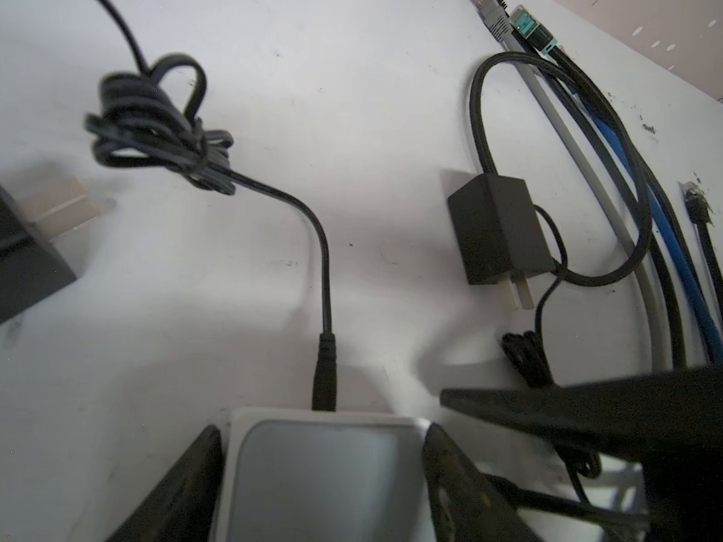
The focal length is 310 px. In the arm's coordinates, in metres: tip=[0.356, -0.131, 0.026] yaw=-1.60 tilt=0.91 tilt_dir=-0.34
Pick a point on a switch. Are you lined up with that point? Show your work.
Switch: at (325, 479)
Where the gripper would land, going straight down: (318, 440)
Error right in the picture ≈ 0.000 m
Error up in the picture ≈ -0.008 m
Picture right, in the arm's axes = (cos(yaw), sin(yaw)) = (cos(-1.60), sin(-1.60)) = (-0.029, -1.000)
Picture up, in the arm's axes = (-sin(yaw), cos(yaw)) = (1.000, -0.029)
Move = error right × picture right + error up × picture up = 0.000 × (-0.029, -1.000) + (-0.008) × (1.000, -0.029) = (-0.008, 0.000) m
Goal = tip + move = (0.356, -0.131) + (-0.008, 0.000) = (0.348, -0.131) m
Distance to move = √((-0.008)² + 0.000²) = 0.008 m
Lined up (within 0.02 m)? 0.008 < 0.02, so yes
